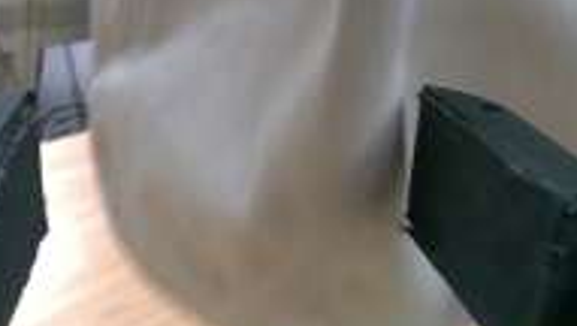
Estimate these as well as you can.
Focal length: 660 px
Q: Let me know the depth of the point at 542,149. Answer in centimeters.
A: 8.8 centimeters
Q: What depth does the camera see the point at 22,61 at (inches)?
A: 65.1 inches
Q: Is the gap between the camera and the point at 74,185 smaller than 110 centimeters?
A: Yes
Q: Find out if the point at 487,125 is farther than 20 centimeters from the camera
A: No
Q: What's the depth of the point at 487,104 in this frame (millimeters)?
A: 98 millimeters
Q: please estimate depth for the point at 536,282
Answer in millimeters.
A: 81 millimeters
